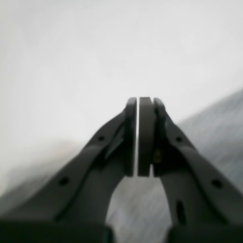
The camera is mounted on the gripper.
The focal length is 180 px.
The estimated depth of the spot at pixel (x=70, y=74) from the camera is 0.228 metres.
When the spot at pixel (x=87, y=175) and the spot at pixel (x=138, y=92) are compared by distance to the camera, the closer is the spot at pixel (x=87, y=175).
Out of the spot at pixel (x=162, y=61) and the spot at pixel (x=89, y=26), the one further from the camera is the spot at pixel (x=89, y=26).
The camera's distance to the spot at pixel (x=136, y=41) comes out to 0.216 metres.
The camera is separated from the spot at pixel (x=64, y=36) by 0.248 metres.
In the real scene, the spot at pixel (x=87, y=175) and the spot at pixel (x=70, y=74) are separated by 0.183 metres, point to point.
